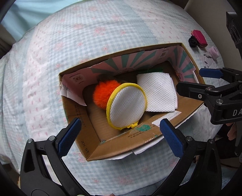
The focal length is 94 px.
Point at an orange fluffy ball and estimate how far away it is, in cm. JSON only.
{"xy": [104, 93], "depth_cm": 18.6}
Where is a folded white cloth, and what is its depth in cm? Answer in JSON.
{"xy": [157, 92], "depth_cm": 21.5}
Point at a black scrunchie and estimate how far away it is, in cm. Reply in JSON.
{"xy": [192, 41], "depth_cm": 28.0}
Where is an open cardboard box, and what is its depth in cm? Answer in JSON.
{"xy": [115, 143], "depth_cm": 16.9}
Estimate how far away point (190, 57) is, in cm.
18.6
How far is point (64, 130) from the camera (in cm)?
8.1
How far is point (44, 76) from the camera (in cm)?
25.1
